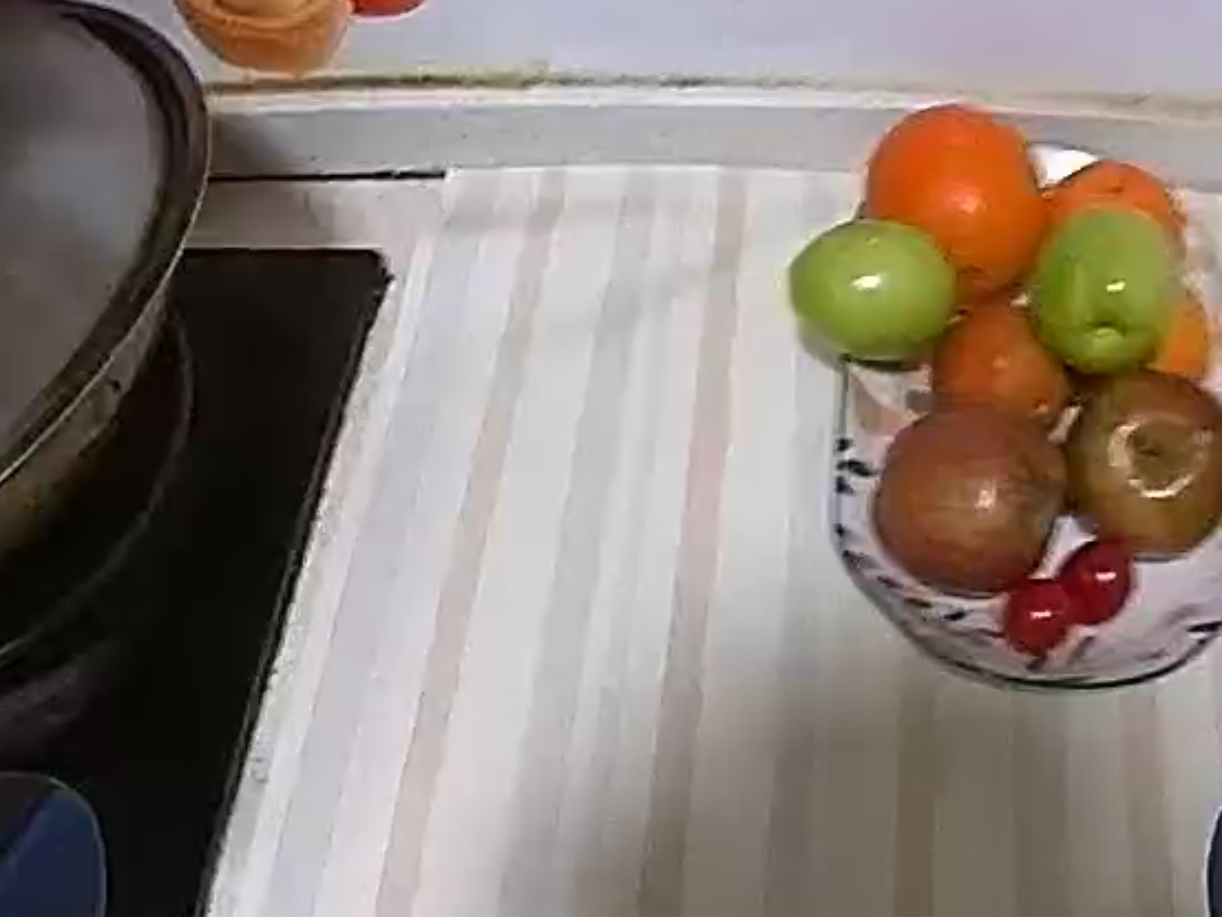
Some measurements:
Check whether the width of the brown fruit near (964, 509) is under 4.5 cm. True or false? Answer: false
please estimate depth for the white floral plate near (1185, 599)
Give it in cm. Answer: 44.8 cm
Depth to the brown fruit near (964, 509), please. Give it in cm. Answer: 43.1 cm
